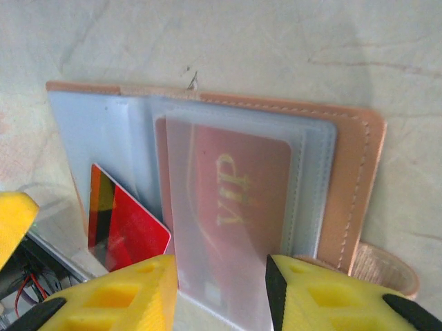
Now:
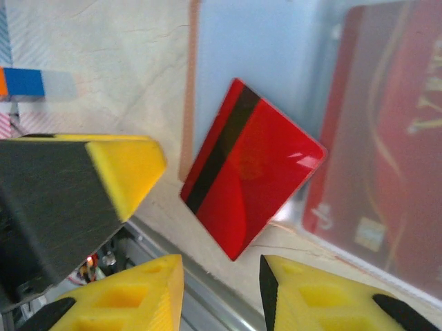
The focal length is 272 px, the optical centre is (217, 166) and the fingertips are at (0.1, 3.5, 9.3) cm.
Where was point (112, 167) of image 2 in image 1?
out of view
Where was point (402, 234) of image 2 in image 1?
[230, 295]
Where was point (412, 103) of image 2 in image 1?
[214, 203]
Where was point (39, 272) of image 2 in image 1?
out of view
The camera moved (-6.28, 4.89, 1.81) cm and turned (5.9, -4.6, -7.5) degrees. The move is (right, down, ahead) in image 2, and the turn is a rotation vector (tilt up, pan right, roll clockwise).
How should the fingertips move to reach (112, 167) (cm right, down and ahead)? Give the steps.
Same point in image 1: out of view, so can't triangulate
Depth ~ 10.9 cm
Right of the camera = (x - centre x) * depth / focal length = (112 - 217) * 10.9 / 272 = -4.2 cm
Down from the camera = (y - centre y) * depth / focal length = (167 - 166) * 10.9 / 272 = 0.0 cm
From the fingertips = (right, down, depth) - fingertips = (-4.2, 0.0, 10.9) - (0.1, 3.5, 9.3) = (-4.3, -3.5, 1.6) cm
Is that point where the fingertips would close? no
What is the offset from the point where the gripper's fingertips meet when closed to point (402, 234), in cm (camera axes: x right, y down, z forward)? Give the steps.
Same point in image 1: (230, 295)
Lens distortion: small
With the camera's turn undone = (230, 295) rotated by (-5.9, 4.6, 7.5) degrees = (233, 334)
Shift in x = 233 - 402 = -169 px
Pixels from centre = 233 - 217 = 16 px
Depth = (focal length * move right - pixels from centre * move ahead) / shift = (272 * (-6.28) - 16 * 1.81) / (-169) = (-1708.16 - 28.96) / (-169) = -1737.12 / (-169) = 10.3 cm
Right of the camera = (x - centre x) * depth / focal length = (402 - 217) * 10.3 / 272 = 7.0 cm
Down from the camera = (y - centre y) * depth / focal length = (234 - 166) * 10.3 / 272 = 2.6 cm
From the fingertips = (right, down, depth) - fingertips = (7.0, 2.6, 10.3) - (0.1, 3.5, 9.3) = (6.9, -0.9, 1.0) cm
Is that point where the fingertips would close? no
